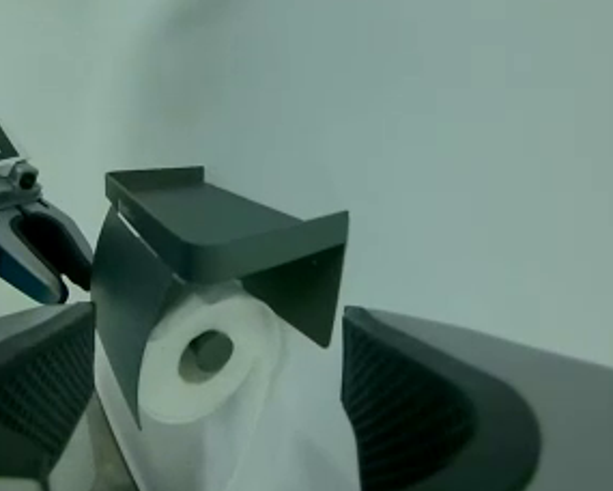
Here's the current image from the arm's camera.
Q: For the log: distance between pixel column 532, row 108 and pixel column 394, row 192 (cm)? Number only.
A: 7.9
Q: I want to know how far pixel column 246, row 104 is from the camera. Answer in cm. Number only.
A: 24.6
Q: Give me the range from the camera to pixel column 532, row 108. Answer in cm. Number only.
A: 12.4
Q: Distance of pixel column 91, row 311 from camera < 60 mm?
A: No.
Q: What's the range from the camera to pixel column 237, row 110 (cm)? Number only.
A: 25.5
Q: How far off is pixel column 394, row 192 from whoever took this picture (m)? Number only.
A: 0.180
